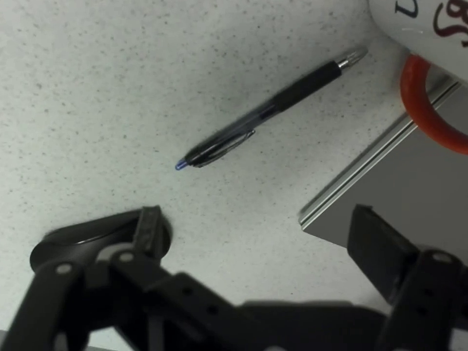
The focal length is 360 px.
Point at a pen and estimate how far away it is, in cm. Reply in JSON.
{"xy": [273, 107], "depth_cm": 23.5}
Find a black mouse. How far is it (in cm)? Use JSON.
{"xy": [85, 244], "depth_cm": 27.7}
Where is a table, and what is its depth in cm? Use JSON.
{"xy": [17, 107], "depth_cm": 21.8}
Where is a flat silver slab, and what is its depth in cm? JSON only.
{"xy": [421, 189], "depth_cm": 28.0}
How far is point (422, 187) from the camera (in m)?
0.279
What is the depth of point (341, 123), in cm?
25.5
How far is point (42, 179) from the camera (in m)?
0.256
